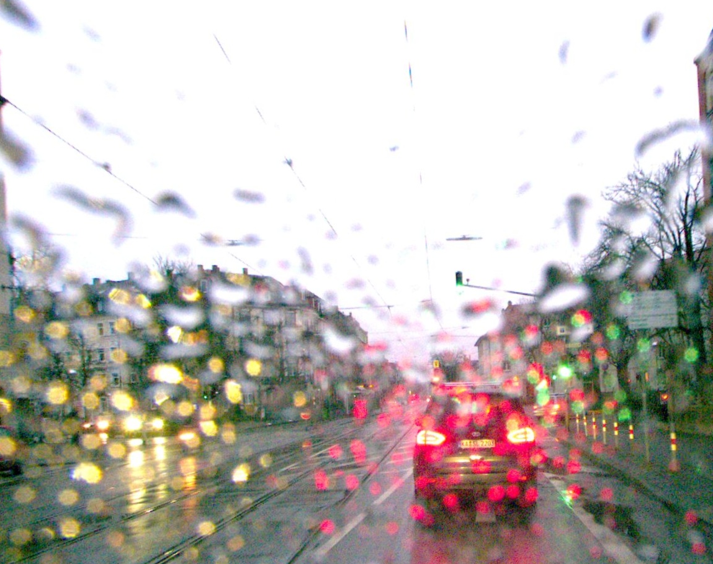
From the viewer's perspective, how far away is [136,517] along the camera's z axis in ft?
29.4

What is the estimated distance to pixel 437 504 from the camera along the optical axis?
300 inches

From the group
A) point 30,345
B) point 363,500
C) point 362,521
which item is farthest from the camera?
point 30,345

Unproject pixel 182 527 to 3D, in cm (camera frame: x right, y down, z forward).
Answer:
(-210, 305, 778)

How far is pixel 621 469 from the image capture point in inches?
421

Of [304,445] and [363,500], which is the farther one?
[304,445]

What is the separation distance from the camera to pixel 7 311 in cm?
3031

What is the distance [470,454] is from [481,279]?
16.9 meters

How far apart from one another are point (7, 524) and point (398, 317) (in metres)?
29.0

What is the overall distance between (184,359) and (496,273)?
31.2 metres

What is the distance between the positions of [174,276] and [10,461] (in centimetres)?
2971

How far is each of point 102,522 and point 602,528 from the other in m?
6.78

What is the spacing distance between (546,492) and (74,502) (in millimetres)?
8295

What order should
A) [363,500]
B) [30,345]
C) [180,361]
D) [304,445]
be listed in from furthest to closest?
[180,361] > [304,445] > [30,345] > [363,500]

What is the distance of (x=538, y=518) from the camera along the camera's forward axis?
272 inches

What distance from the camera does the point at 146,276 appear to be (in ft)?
160

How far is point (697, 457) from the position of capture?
35.1ft

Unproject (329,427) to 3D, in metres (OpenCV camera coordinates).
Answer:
(-1.27, 8.51, 35.96)

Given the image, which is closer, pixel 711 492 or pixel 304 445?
pixel 711 492

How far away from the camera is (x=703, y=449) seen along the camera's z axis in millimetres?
11568

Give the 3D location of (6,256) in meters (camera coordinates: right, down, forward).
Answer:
(-14.65, -0.74, 30.88)

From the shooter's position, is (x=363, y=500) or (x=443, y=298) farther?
(x=443, y=298)

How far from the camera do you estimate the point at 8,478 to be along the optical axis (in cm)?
1908
